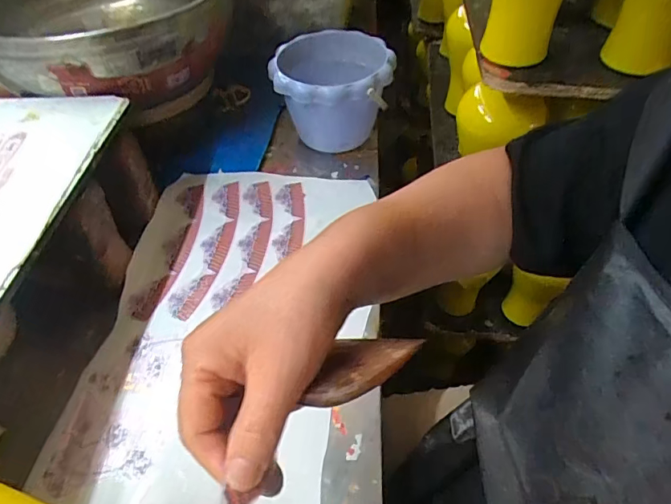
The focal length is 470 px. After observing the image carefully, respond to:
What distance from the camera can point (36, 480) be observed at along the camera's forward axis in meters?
0.38

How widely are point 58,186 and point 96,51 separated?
0.527 ft

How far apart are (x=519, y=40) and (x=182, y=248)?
19.05 inches

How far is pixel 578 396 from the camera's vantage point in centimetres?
23.4

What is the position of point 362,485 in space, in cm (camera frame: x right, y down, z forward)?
(2.1, 18.4, 36.9)

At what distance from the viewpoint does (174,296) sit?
49.4 centimetres

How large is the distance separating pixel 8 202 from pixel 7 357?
138 millimetres

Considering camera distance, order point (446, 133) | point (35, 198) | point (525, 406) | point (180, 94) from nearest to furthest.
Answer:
point (525, 406) < point (35, 198) < point (180, 94) < point (446, 133)

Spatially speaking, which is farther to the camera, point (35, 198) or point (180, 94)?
point (180, 94)

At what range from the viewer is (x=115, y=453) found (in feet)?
1.26

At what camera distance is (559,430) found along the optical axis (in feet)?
0.78

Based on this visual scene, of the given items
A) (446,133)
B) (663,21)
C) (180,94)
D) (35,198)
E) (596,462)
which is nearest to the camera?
(596,462)

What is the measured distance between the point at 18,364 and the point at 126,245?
147mm

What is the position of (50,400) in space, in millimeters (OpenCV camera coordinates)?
(-264, 138, 435)

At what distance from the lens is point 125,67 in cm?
49.6

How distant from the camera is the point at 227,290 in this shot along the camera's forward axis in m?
0.49

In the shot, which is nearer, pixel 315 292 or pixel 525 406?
pixel 315 292

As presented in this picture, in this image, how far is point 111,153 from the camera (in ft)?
1.54

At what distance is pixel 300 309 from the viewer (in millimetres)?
231

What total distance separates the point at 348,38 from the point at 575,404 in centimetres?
56.5

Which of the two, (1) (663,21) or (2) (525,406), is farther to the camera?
(1) (663,21)

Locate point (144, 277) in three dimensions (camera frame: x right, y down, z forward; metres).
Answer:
(-0.210, 0.028, 0.515)

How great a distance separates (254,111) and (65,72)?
280 millimetres
